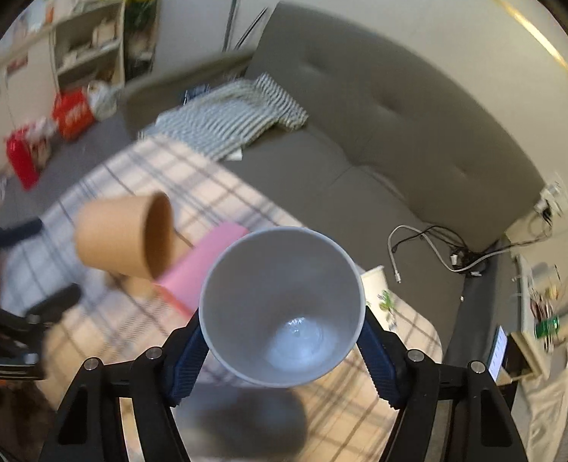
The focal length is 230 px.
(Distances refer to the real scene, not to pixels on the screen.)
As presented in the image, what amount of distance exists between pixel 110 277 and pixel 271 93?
79.2cm

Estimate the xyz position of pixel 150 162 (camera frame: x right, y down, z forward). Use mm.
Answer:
(-195, -103, 295)

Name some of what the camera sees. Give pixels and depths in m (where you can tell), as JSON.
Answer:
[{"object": "grey cup", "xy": [282, 306]}, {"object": "brown cup", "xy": [130, 235], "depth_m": 0.158}, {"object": "white paper cup", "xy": [379, 290], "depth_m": 0.206}]

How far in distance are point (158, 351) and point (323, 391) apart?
0.652ft

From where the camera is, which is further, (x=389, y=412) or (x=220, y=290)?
(x=389, y=412)

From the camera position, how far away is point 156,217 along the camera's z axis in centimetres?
21.6

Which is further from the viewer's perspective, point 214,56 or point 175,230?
point 214,56

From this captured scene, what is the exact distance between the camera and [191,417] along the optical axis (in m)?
0.111

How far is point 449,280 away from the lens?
0.608 m

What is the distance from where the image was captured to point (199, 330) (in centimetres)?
8.5

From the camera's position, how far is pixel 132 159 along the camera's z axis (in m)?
0.290

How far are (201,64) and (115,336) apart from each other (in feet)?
2.844

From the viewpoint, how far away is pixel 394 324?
0.202m

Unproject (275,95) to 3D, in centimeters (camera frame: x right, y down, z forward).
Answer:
(-3.1, -49.3, 75.2)

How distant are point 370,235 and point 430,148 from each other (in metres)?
0.346

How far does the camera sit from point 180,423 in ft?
0.344

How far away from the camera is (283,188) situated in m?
0.605

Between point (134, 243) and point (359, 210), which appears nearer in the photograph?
point (134, 243)
